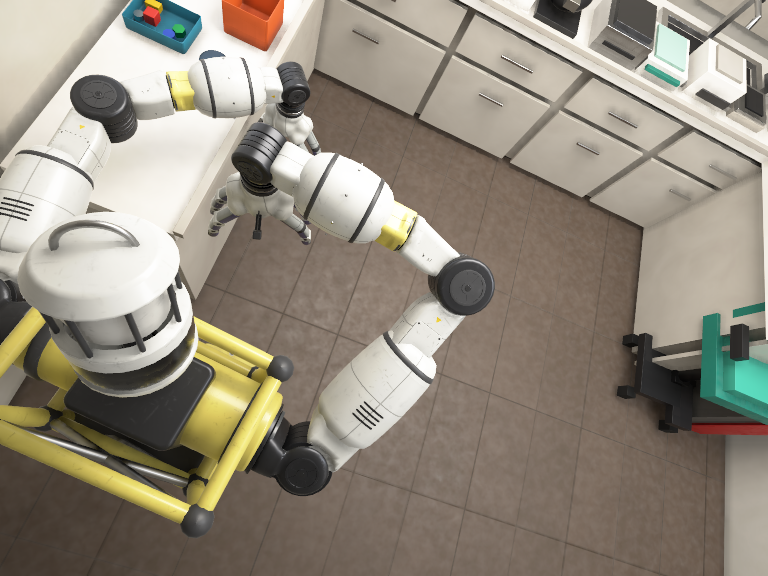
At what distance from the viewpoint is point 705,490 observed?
2.613 metres

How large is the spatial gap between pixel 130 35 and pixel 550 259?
2420 mm

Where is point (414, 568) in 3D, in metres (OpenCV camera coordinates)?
(0.143, 1.315, 2.045)

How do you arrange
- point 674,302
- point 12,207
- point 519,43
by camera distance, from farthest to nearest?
point 674,302
point 519,43
point 12,207

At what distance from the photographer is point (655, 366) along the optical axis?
2538mm

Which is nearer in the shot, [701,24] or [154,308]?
[154,308]

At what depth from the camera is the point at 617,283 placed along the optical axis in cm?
288.6

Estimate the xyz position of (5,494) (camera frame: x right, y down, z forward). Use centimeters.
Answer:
(-148.6, 81.1, 171.3)

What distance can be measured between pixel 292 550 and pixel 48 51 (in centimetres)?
204.5

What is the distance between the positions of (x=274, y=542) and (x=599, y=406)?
6.299 ft

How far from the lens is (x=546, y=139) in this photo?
2.586 m

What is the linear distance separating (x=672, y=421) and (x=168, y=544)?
2622 mm

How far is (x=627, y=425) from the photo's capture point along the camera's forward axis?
8.505 feet

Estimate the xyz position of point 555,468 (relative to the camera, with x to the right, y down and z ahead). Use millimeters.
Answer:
(938, 987, 2386)

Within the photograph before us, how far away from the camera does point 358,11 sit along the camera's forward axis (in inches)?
87.13

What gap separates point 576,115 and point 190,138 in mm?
2052

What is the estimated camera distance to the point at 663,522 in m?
2.474

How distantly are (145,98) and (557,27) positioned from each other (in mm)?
1846

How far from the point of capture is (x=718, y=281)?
2.320 metres

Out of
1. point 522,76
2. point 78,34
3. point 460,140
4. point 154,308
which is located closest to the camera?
point 154,308

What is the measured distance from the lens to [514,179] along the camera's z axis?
289.8cm

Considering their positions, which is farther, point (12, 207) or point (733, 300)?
point (733, 300)

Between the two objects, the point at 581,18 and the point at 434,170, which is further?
the point at 434,170
